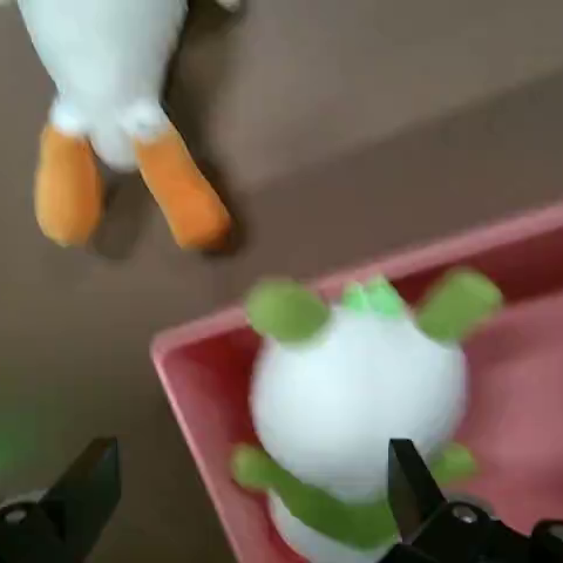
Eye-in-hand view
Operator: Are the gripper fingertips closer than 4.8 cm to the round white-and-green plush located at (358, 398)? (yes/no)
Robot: no
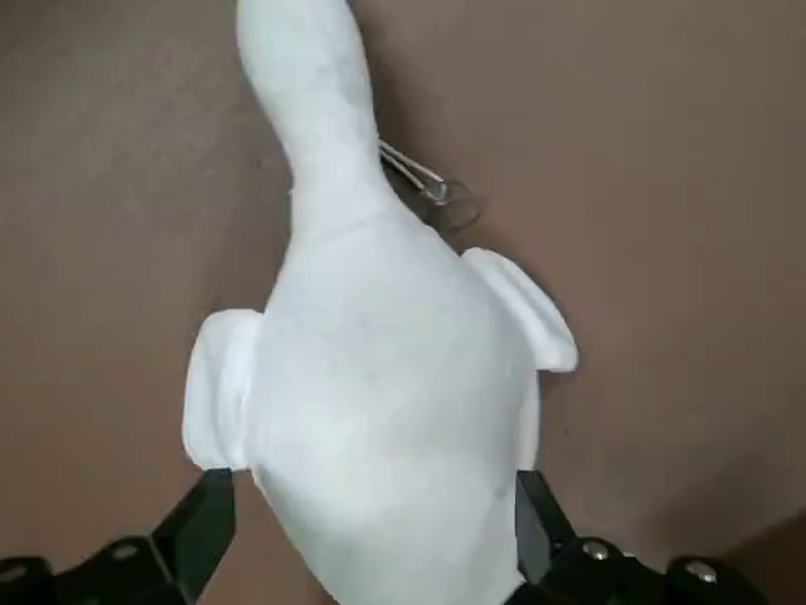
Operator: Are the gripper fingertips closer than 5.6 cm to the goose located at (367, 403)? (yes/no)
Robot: yes
